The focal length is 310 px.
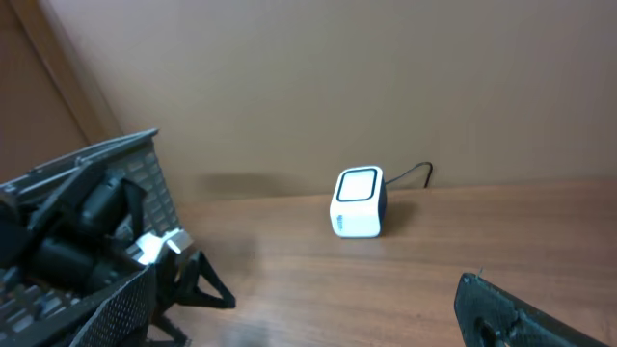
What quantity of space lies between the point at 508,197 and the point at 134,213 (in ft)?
1.879

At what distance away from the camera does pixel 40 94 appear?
848mm

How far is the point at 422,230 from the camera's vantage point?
52.6cm

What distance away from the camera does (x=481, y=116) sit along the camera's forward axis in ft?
1.817

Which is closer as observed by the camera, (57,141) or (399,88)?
(399,88)

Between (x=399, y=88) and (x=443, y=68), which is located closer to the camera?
(x=443, y=68)

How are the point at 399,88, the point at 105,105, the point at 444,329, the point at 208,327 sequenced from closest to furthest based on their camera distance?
the point at 444,329 < the point at 208,327 < the point at 399,88 < the point at 105,105

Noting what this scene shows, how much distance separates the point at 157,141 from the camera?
94.5cm

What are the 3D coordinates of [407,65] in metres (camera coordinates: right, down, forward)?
(0.185, -0.195, 0.566)

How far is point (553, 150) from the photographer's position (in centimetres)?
53.1

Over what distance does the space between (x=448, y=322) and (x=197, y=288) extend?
286 millimetres

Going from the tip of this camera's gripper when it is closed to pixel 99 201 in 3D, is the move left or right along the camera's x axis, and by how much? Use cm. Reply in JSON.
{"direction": "left", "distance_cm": 20.5}

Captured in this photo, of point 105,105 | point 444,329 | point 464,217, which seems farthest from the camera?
point 105,105

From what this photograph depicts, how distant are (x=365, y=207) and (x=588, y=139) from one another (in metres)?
0.377

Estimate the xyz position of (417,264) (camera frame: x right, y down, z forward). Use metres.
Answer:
(0.165, 0.135, 0.458)

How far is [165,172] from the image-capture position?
3.259 feet

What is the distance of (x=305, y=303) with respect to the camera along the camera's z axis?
1.488ft

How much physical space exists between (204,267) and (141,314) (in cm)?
29.5

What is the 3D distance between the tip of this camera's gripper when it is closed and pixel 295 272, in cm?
45.2

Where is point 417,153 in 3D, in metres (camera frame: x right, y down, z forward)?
(0.228, -0.038, 0.634)

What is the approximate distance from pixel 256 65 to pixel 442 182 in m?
0.469

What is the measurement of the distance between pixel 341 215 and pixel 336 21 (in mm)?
358

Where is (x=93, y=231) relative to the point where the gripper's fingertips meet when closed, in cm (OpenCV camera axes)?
(-20.8, 2.3, 20.9)

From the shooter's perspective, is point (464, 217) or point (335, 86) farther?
point (335, 86)

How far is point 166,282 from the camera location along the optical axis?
1.055 feet

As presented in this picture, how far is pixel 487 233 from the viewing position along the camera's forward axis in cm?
47.2

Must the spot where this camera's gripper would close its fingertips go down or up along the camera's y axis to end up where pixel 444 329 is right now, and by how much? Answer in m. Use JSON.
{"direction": "down", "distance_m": 0.143}
